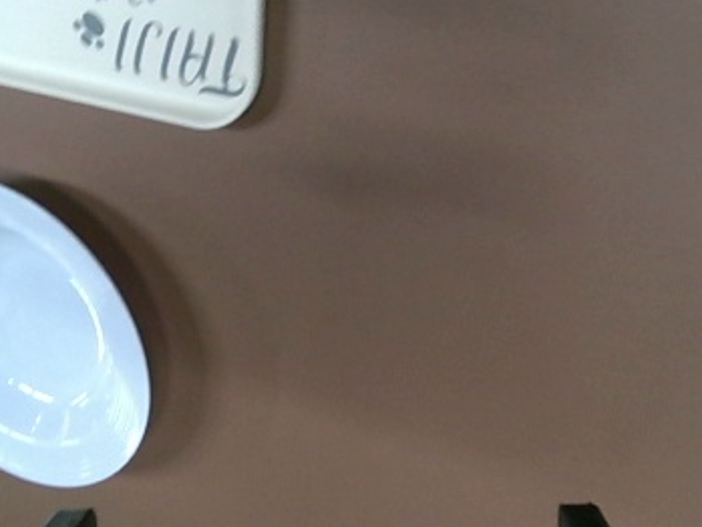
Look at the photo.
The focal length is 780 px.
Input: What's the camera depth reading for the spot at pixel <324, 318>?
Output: approx. 437 millimetres
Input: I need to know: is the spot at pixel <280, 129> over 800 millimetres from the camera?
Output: no
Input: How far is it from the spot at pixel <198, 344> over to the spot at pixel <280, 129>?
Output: approx. 155 millimetres
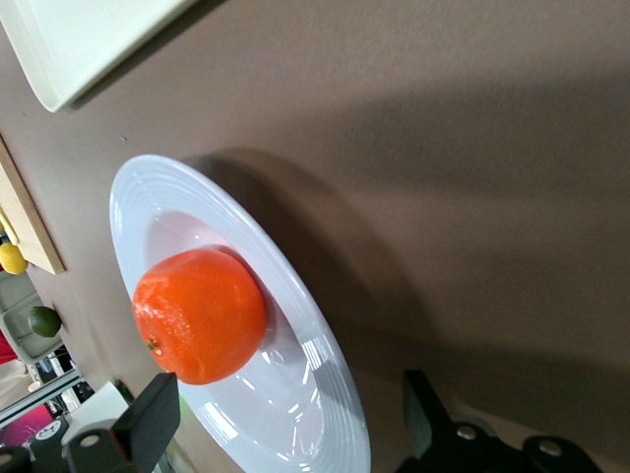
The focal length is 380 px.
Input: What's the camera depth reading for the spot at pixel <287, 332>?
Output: approx. 198 millimetres
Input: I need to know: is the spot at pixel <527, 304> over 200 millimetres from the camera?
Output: no
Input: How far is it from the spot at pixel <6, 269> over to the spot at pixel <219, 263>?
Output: approx. 998 millimetres
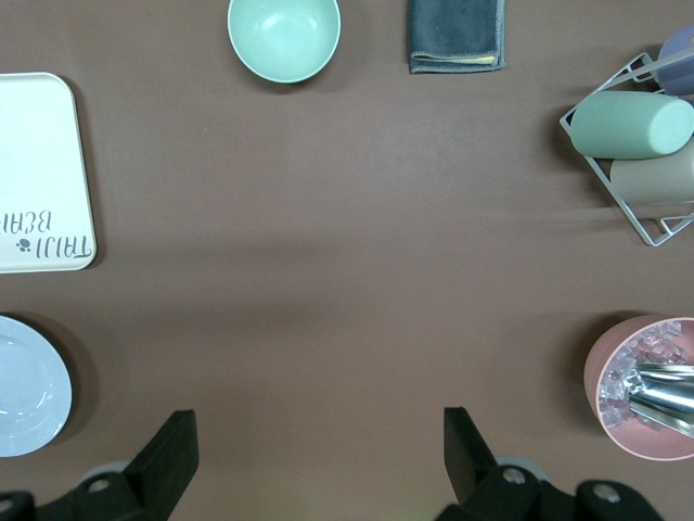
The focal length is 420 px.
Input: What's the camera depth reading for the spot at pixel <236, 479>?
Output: approx. 656 millimetres
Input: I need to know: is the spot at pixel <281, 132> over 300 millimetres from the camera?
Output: yes
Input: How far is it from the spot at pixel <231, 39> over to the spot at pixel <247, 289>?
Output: approx. 323 millimetres
